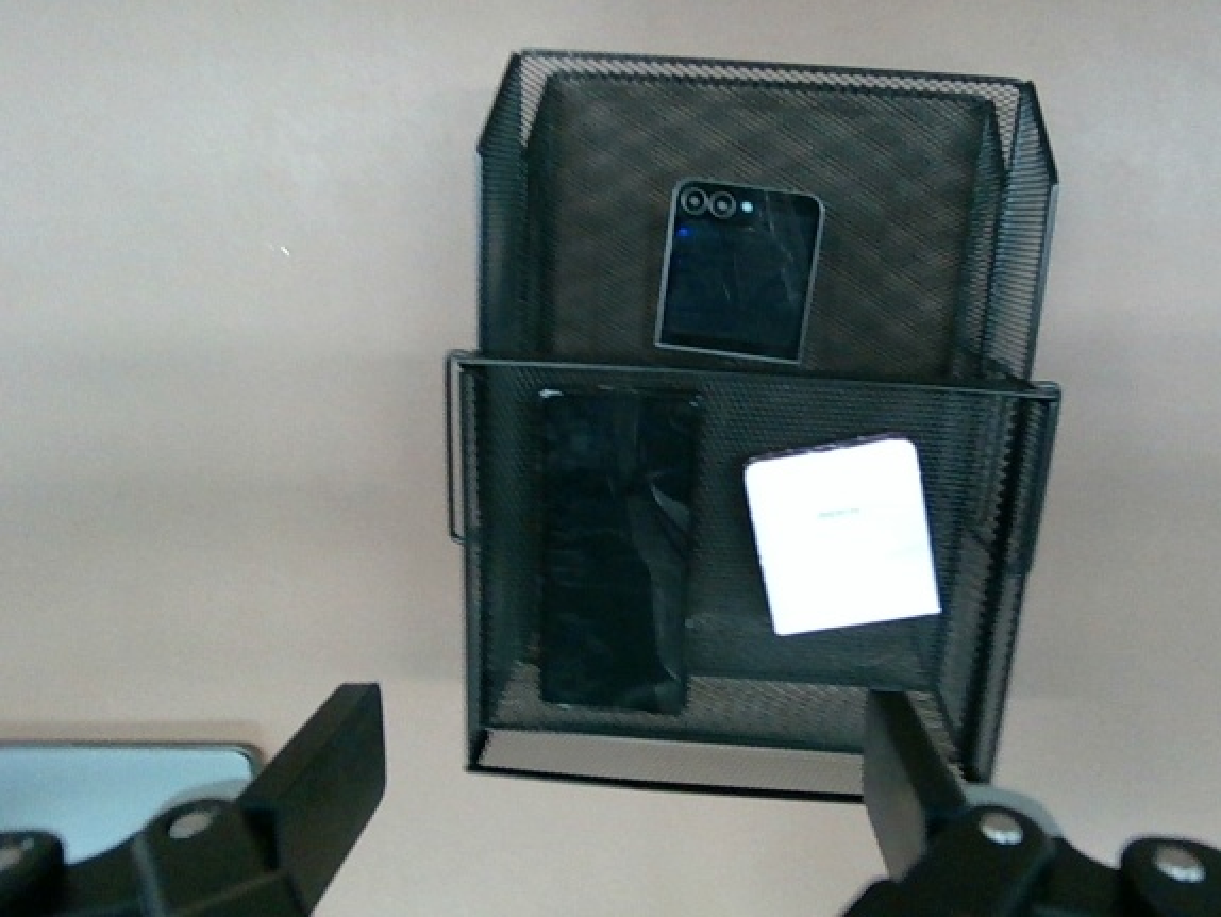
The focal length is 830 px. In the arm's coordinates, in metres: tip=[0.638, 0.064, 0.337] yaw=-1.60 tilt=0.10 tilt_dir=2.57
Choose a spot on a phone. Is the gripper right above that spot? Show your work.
Phone: at (617, 447)
Going straight down, the gripper lands at: (682, 442)
Offset right in the image ≈ -0.029 m
Offset up in the image ≈ -0.002 m
Image right, in the arm's axes = (cos(yaw), sin(yaw)) = (cos(-1.60), sin(-1.60)) = (-0.029, -1.000)
Image up, in the arm's axes = (-sin(yaw), cos(yaw)) = (1.000, -0.029)
Move = offset right × image right + offset up × image up = -0.029 × (-0.029, -1.000) + (-0.002) × (1.000, -0.029) = (-0.001, 0.029) m
Goal = tip + move = (0.638, 0.064) + (-0.001, 0.029) = (0.637, 0.093) m
Length of the move = √((-0.001)² + 0.029²) = 0.029 m
Lined up (within 0.02 m)? 0.029 ≥ 0.02, so no
